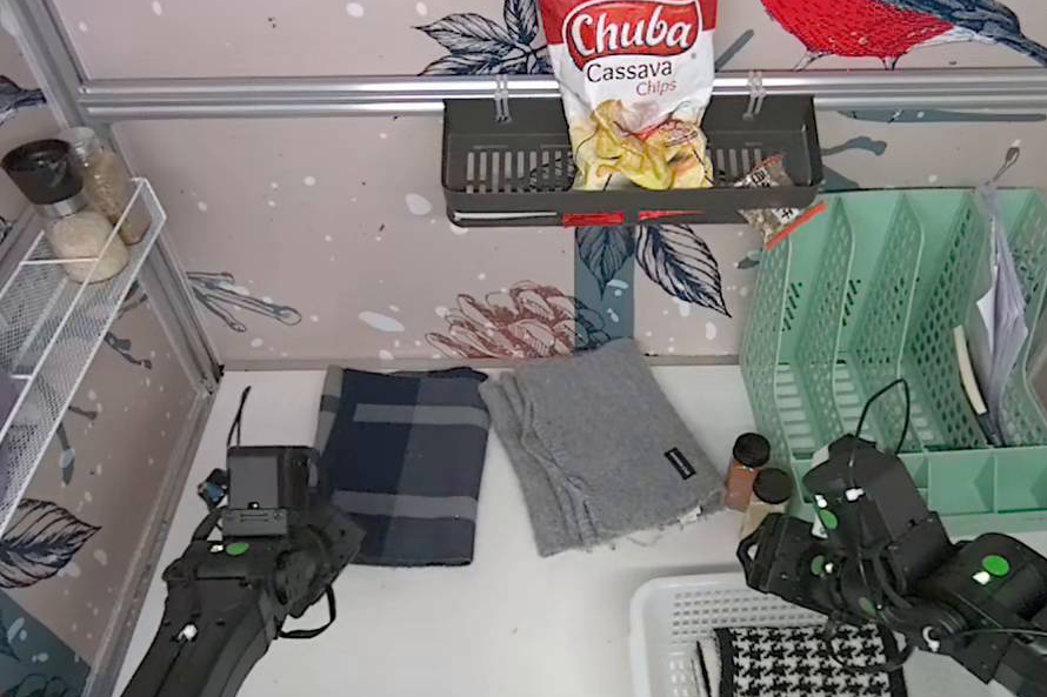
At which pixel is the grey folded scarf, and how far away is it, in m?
(594, 446), 1.088 m
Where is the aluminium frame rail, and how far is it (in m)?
(435, 98), 0.927 m
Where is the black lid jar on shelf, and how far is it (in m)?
(44, 169), 0.794 m
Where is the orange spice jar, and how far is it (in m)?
(749, 453), 1.007 m
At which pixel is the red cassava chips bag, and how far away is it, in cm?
(631, 33), 81.8 cm
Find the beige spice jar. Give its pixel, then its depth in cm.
(769, 493), 97.0 cm
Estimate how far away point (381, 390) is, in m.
1.18
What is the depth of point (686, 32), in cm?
83.1
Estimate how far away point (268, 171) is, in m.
1.06
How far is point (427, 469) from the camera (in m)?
1.10
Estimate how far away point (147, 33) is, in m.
0.91
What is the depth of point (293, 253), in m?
1.15
